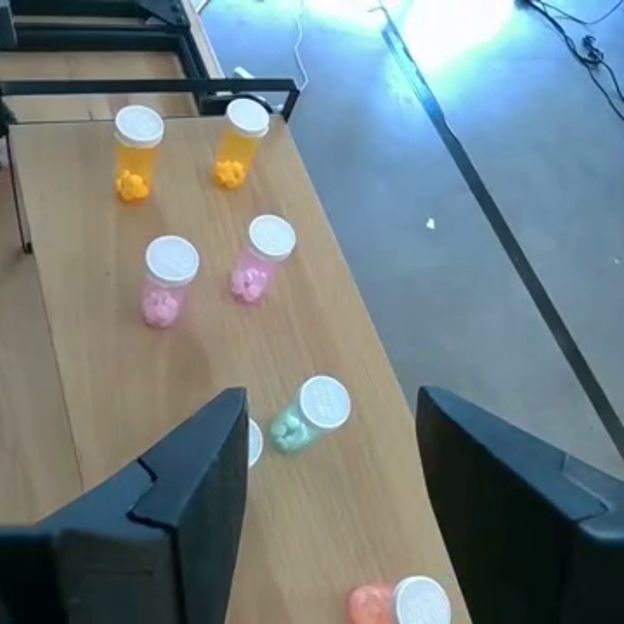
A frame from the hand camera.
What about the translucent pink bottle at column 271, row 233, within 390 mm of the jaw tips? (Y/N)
Y
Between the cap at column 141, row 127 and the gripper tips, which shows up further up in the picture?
the cap at column 141, row 127
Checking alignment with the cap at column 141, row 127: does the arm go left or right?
left
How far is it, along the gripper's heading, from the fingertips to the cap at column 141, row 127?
23.2 cm
